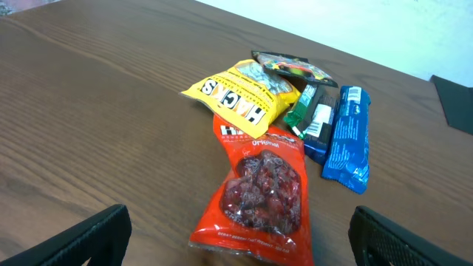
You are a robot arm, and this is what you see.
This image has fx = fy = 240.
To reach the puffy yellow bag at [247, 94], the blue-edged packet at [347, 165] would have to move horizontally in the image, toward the left.
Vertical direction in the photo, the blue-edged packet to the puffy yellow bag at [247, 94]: up.
